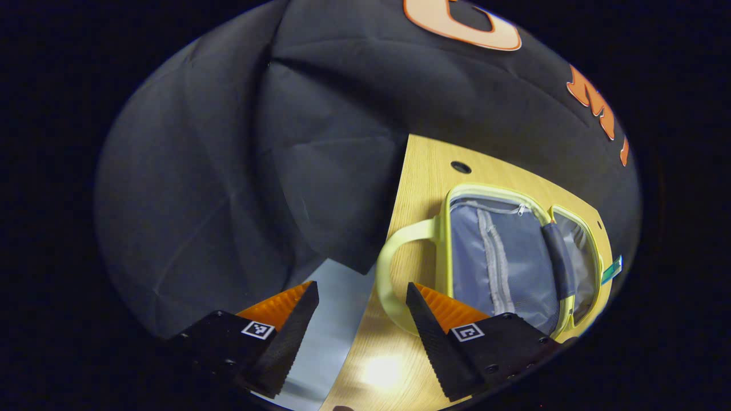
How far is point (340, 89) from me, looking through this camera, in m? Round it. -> Around 0.39 m
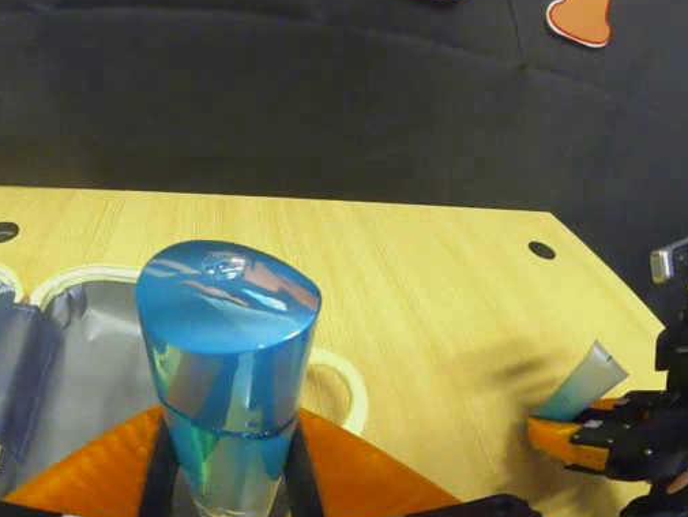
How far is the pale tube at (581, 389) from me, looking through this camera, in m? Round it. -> Around 0.33 m
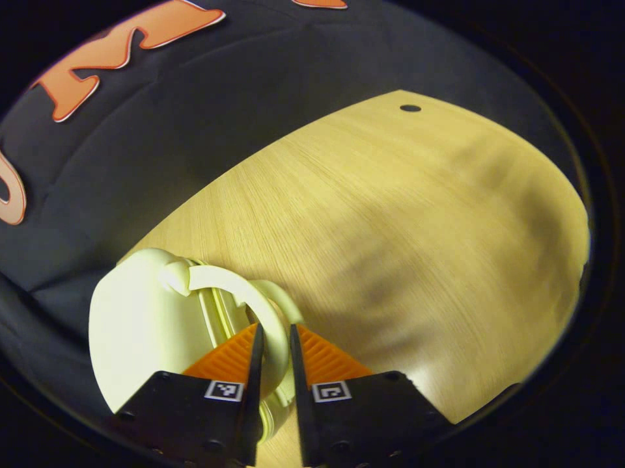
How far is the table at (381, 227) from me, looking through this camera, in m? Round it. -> Around 0.24 m
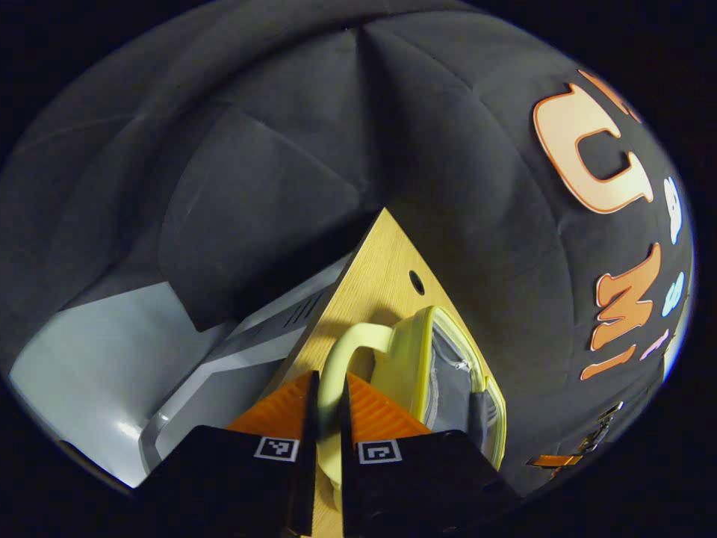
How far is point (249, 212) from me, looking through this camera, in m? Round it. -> Around 0.49 m
